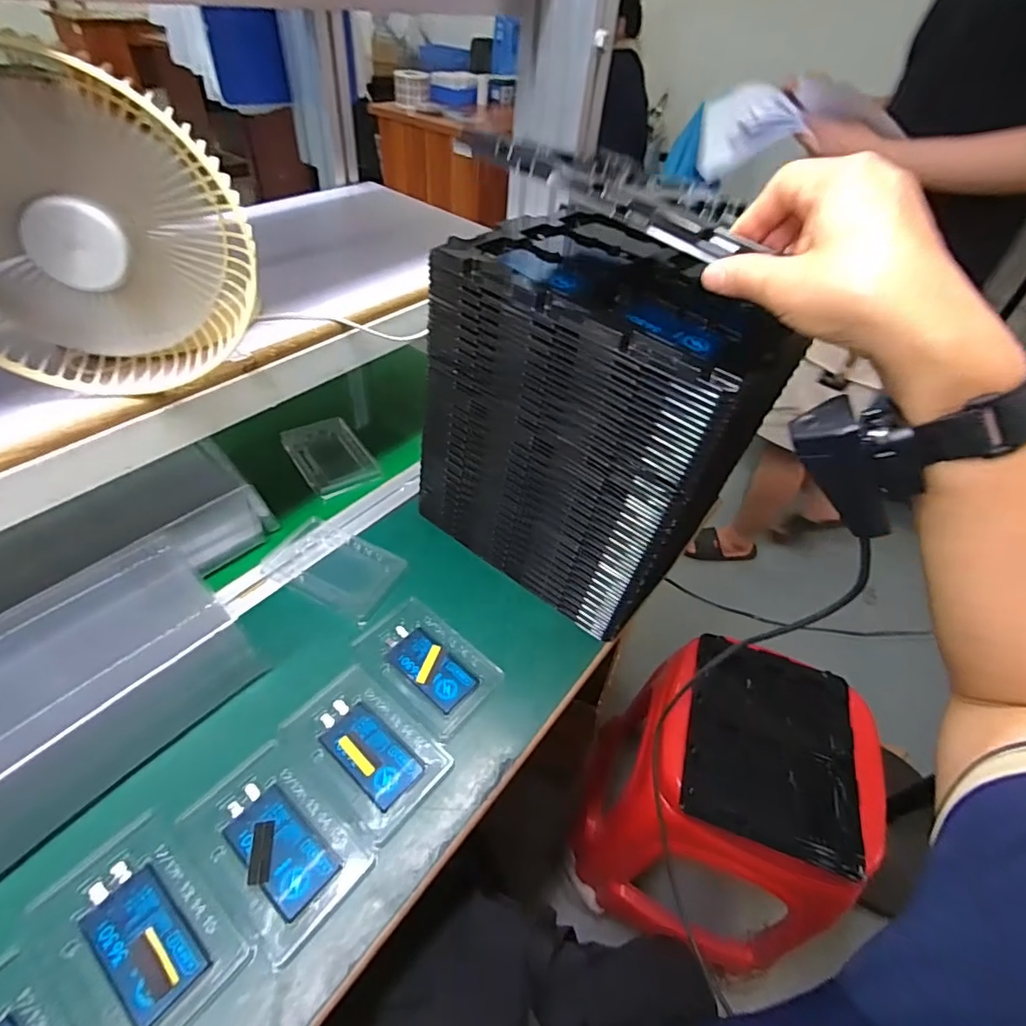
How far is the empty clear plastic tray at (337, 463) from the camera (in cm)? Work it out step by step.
Endpoints: (296, 470), (363, 443)
Real span ~ 9.3 cm
Span in pixels = sqrt((363 - 296)**2 + (470 - 443)**2) = 72 px
Focal length ~ 530 px
Distance = focal length * real span / span in pixels = 530 * 9.3 / 72 = 68.5 cm
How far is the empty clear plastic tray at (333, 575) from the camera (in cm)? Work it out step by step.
Endpoints: (286, 541), (386, 595)
Real span ~ 12.4 cm
Span in pixels = sqrt((386 - 286)**2 + (595 - 541)**2) = 114 px
Distance = focal length * real span / span in pixels = 530 * 12.4 / 114 = 57.6 cm
